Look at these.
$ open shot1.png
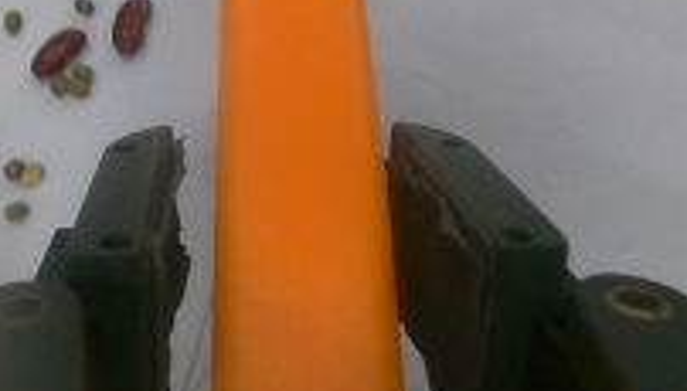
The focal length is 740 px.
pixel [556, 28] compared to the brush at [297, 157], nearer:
The brush at [297, 157]
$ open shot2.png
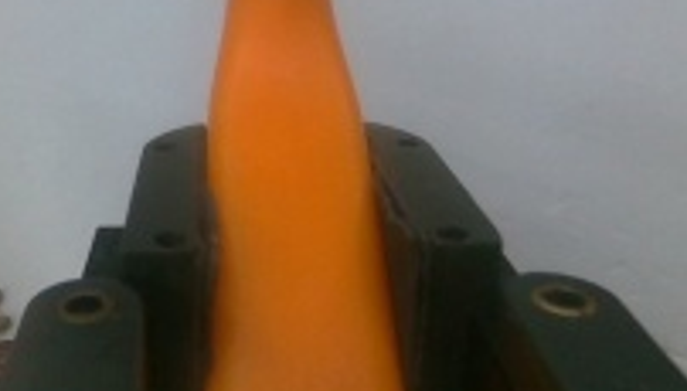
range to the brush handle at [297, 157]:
0.095 metres
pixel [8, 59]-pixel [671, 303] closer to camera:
Pixel [671, 303]
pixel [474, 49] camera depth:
0.236 metres
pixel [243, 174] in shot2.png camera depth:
0.094 metres
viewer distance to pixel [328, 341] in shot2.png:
0.080 metres
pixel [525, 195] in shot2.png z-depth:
0.207 metres
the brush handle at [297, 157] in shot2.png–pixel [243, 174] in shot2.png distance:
0.007 metres
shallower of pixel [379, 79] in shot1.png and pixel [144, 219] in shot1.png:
Pixel [144, 219] in shot1.png
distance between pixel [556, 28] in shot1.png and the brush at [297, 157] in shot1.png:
0.132 metres
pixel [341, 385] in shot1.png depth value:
0.077 metres
